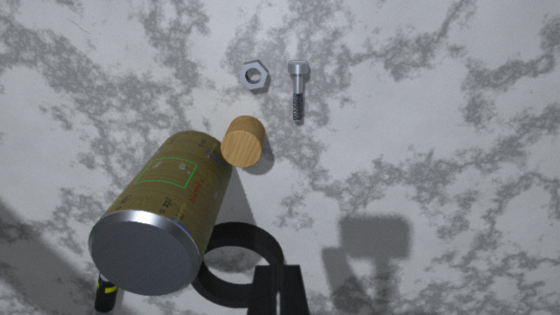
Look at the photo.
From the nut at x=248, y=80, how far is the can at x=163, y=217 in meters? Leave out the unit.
0.125
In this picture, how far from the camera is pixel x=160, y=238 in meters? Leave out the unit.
0.187
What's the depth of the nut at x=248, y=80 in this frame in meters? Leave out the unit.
0.260
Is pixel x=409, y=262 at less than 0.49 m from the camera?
Yes
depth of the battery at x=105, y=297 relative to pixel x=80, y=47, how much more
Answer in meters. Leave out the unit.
0.099
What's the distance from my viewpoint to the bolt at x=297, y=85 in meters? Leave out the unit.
0.256
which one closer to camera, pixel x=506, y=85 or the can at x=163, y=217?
can at x=163, y=217
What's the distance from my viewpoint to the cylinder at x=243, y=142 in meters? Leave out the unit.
0.255
